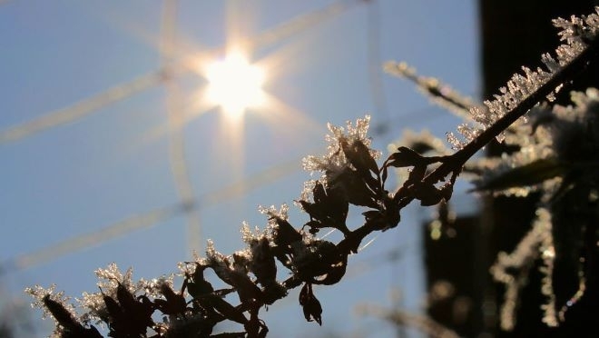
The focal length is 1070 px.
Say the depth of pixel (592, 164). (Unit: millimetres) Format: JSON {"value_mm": 182}
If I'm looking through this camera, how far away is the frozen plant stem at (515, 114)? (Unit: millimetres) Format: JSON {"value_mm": 217}
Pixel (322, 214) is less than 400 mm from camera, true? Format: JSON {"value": true}
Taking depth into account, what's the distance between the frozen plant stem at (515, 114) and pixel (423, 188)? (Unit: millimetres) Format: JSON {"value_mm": 25}
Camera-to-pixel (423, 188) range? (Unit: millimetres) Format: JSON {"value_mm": 225}
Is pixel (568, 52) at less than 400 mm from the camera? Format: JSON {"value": true}
